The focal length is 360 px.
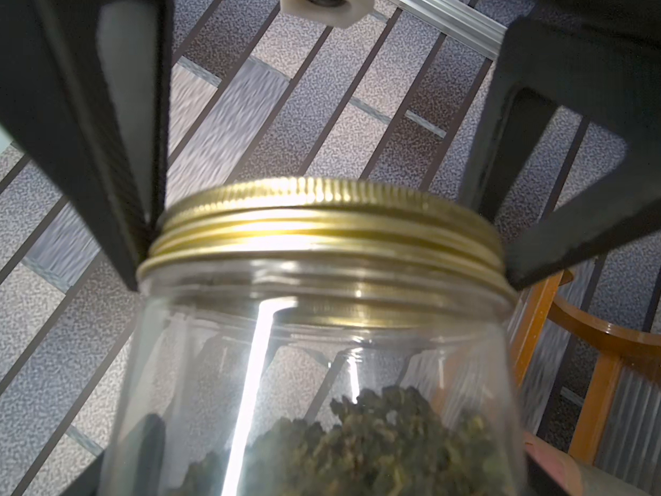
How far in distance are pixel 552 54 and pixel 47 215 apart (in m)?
0.595

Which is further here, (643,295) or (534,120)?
(643,295)

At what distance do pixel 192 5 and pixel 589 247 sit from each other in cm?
67.5

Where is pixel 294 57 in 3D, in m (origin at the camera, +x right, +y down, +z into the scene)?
(-0.059, -0.291, 0.563)

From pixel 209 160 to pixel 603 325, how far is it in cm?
50.7

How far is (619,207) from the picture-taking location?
0.067 m

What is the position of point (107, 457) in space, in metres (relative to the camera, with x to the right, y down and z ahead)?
(-0.041, 0.036, 0.066)

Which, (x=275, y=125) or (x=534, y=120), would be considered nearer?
(x=534, y=120)

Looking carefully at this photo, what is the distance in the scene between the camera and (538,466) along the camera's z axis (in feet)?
0.253

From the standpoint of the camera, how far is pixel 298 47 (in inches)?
22.30

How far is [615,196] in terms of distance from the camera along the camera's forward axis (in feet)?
0.222

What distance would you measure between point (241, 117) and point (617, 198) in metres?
0.541

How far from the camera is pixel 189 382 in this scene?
0.199 ft

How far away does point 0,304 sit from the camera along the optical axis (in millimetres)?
450

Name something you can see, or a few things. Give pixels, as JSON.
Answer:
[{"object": "clear glass cylindrical jar", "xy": [315, 373]}]

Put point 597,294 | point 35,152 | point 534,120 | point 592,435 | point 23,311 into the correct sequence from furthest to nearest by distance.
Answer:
point 597,294
point 23,311
point 592,435
point 534,120
point 35,152

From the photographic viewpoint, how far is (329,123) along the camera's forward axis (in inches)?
21.74

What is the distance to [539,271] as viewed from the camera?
3.31 inches
